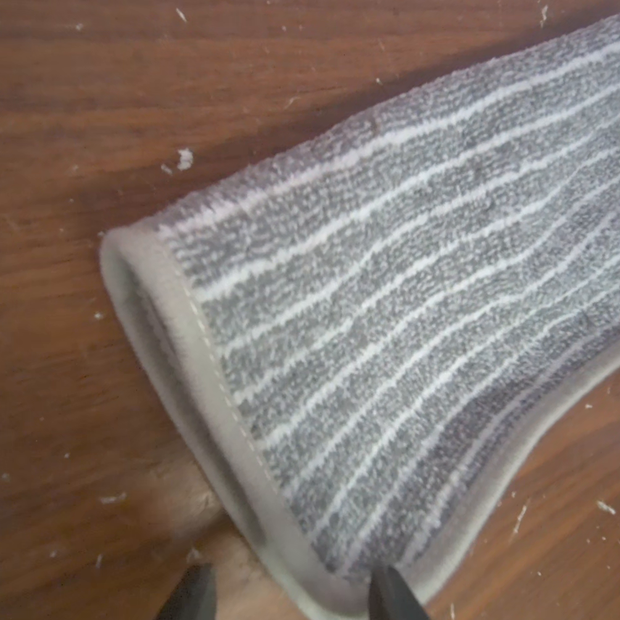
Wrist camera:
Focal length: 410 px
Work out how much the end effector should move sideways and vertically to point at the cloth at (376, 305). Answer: right: 2.6 centimeters; up: 3.7 centimeters
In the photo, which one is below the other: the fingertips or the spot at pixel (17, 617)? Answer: the spot at pixel (17, 617)
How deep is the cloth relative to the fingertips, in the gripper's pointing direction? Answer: around 4.8 centimeters
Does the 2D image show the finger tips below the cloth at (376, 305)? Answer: yes
